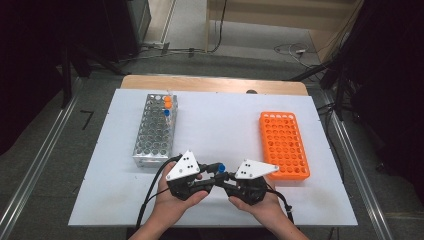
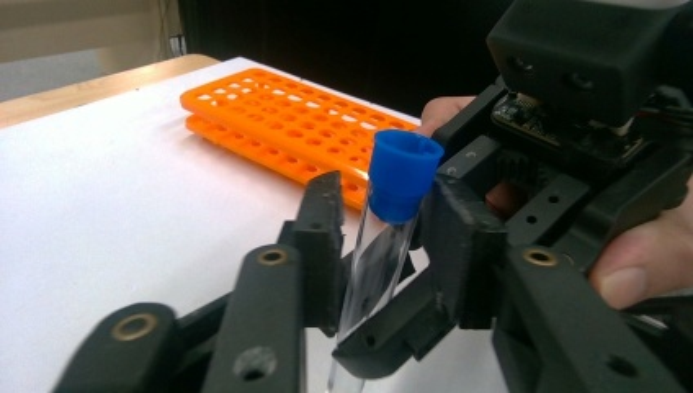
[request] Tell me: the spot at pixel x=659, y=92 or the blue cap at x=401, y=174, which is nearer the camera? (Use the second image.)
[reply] the blue cap at x=401, y=174
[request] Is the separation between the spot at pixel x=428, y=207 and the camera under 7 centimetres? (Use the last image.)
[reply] Nope.
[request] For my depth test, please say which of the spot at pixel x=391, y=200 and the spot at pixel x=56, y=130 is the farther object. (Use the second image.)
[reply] Farther: the spot at pixel x=56, y=130
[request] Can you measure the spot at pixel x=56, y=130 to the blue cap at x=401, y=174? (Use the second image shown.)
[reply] 42 centimetres
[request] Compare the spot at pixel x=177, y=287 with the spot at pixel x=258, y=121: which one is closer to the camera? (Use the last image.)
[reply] Going with the spot at pixel x=177, y=287.
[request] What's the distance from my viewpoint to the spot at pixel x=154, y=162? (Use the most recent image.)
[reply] 34 centimetres from the camera.
